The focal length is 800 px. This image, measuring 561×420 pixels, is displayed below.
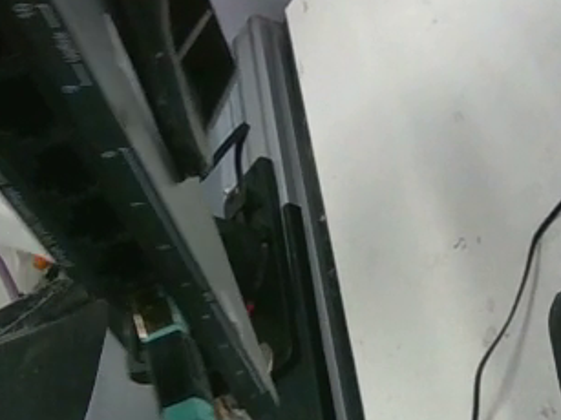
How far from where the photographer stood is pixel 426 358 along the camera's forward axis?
1.461 feet

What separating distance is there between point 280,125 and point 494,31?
235 mm

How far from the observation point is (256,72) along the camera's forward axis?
2.430ft

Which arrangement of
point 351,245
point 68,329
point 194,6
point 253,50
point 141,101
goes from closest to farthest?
point 68,329 → point 141,101 → point 194,6 → point 351,245 → point 253,50

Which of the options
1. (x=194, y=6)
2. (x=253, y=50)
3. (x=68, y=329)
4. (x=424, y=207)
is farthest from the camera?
(x=253, y=50)

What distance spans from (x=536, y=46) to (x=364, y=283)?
0.18 m

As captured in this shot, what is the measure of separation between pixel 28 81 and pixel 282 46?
616 mm

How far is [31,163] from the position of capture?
13.9 cm

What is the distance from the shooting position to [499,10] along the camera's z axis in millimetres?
476

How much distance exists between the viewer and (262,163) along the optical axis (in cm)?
66.7

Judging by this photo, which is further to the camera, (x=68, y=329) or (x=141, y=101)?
(x=141, y=101)

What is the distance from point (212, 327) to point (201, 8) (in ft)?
0.41

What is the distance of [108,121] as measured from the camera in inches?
5.34

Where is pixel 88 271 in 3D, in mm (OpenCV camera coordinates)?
(-38, 12, 161)

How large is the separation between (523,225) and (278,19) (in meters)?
0.46

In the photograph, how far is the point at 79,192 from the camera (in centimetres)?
14.6

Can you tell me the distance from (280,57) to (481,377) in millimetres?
400

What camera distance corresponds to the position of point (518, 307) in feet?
1.30

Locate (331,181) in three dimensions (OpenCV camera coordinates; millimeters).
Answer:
(39, -21, 587)

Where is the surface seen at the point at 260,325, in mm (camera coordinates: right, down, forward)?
(-13, 86, 592)

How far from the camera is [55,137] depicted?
0.14 meters

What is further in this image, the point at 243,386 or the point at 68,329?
the point at 243,386
